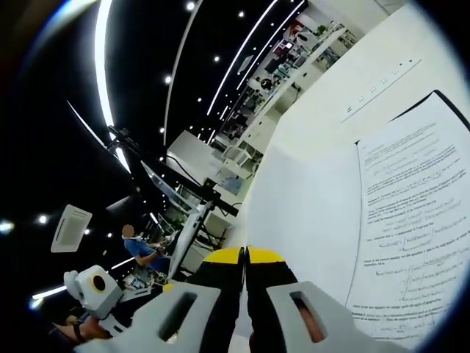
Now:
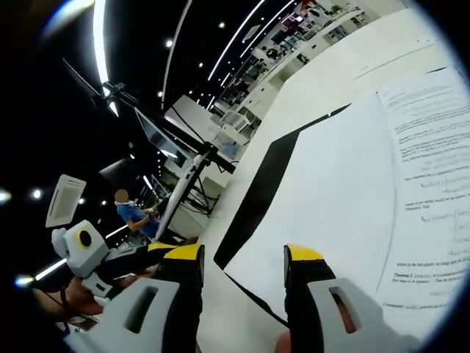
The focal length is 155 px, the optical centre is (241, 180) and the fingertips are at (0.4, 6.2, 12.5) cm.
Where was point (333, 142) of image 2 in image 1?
[316, 195]
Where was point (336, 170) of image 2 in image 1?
[315, 224]
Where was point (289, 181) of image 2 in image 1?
[277, 227]
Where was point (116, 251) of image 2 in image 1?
[130, 293]
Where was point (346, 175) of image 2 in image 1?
[322, 229]
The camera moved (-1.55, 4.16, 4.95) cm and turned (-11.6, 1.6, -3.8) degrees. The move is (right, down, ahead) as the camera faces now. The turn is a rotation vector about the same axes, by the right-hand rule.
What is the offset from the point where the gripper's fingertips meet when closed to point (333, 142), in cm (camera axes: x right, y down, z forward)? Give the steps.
Same point in image 1: (316, 195)
Lens distortion: too large to triangulate
Depth ≈ 19.0 cm
Right of the camera ≈ 13.3 cm
Down from the camera ≈ -5.4 cm
Offset = (right, down, depth) - fingertips = (13.3, -5.4, 19.0) - (0.4, 6.2, 12.5) = (12.9, -11.6, 6.5) cm
Between the fingers? no
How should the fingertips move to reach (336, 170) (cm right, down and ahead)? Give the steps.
Same point in image 1: (315, 224)
Lens distortion: too large to triangulate
Depth ≈ 16.0 cm
Right of the camera ≈ 11.4 cm
Down from the camera ≈ -1.2 cm
Offset = (right, down, depth) - fingertips = (11.4, -1.2, 16.0) - (0.4, 6.2, 12.5) = (11.0, -7.4, 3.5) cm
Between the fingers? no
